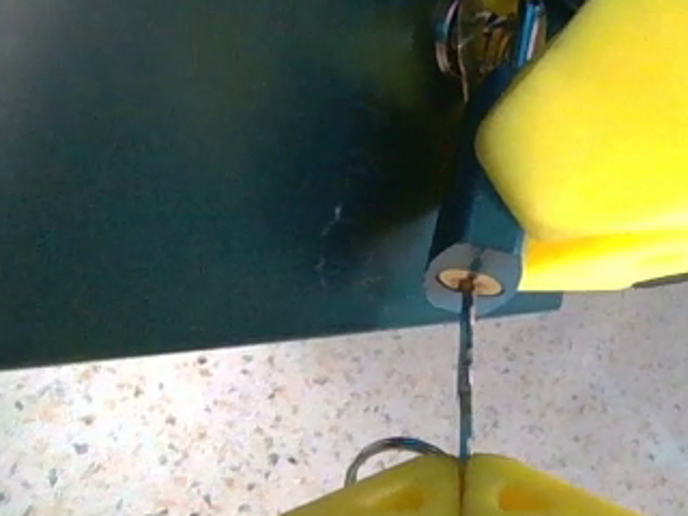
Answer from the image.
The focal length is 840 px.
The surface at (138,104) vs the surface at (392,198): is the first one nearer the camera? Yes.
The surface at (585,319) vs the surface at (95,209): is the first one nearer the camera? No.
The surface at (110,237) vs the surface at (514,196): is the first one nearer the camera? Yes.
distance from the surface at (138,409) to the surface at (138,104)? 15.2 cm.
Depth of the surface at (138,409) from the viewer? 20.9 cm.
